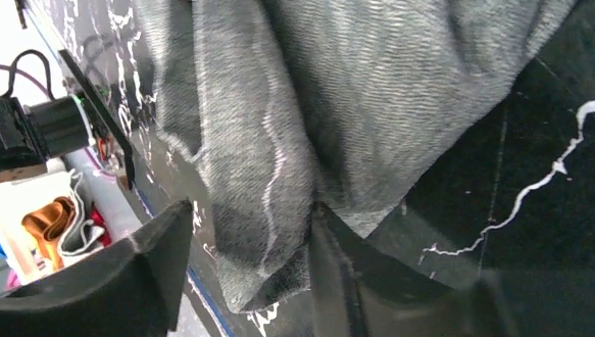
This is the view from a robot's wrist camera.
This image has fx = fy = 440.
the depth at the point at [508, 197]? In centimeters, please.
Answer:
12.4 centimeters
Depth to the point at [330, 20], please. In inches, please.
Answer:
4.8 inches
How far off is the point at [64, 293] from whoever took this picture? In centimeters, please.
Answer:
6.9 centimeters
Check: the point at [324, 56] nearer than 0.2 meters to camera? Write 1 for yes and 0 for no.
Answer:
1
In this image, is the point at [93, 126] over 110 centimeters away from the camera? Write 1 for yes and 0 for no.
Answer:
0
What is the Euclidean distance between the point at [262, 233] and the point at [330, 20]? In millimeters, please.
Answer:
67 millimeters
